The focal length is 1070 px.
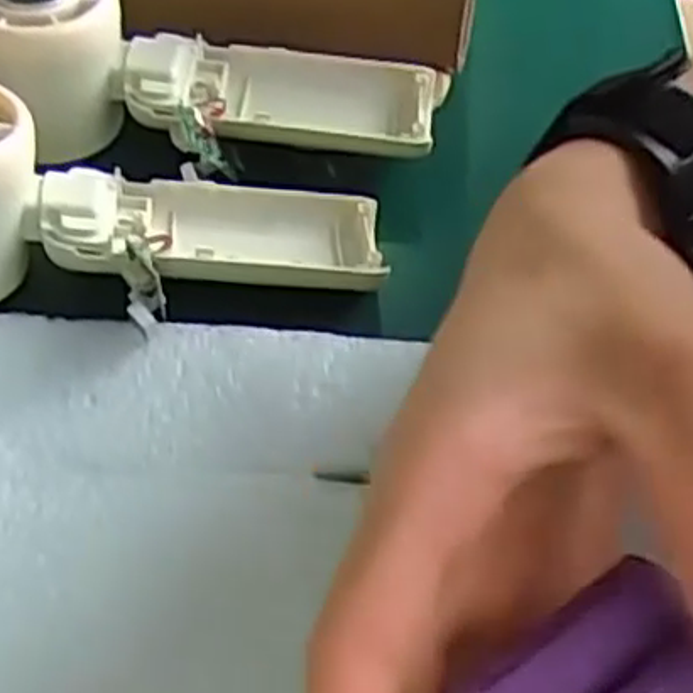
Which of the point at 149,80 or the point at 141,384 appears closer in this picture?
the point at 141,384

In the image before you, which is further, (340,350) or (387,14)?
(387,14)

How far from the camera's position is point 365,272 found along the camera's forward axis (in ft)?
1.10

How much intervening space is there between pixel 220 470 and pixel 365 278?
8.2cm

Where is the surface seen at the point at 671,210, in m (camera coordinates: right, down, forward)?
(0.077, -0.032, 0.257)

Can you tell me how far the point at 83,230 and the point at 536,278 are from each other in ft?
0.53

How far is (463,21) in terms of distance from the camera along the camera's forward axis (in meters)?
0.41

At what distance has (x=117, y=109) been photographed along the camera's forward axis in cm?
38.3

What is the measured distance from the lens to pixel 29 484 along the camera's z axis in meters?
0.29

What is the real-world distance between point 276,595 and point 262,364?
0.07 metres

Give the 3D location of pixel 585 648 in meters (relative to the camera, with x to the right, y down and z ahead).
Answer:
(0.042, 0.053, 0.187)

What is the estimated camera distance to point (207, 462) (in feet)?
0.96

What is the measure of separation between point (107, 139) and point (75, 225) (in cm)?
8.0

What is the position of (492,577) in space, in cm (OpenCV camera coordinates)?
(2.8, 4.4, 20.3)

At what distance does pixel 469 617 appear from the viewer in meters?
0.20

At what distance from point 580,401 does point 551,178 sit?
71mm

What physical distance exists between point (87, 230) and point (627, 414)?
0.19 metres

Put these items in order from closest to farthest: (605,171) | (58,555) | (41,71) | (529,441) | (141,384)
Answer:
(529,441) → (605,171) → (58,555) → (141,384) → (41,71)

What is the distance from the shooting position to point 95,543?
27.5cm

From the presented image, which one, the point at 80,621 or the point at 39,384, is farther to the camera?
the point at 39,384

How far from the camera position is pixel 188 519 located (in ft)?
0.92

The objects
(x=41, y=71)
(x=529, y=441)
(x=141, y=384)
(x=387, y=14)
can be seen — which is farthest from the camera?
(x=387, y=14)

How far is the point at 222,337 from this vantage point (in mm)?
320
